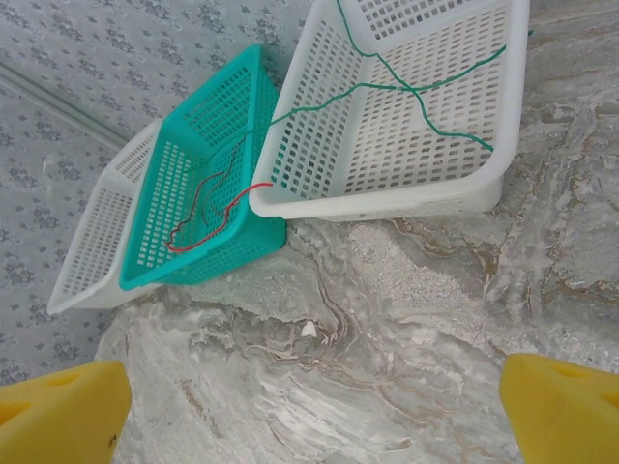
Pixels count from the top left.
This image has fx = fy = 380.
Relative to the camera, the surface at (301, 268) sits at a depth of 0.465 metres.
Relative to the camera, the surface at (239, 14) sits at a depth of 0.563 metres.
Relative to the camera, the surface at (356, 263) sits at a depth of 0.414 metres.
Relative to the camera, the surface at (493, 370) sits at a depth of 0.288 metres.
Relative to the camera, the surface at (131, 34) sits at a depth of 0.623 metres.
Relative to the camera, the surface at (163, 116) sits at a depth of 0.804 metres.
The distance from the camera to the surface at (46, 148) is 0.769 metres.
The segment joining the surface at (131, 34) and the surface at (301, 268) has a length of 0.498 metres.
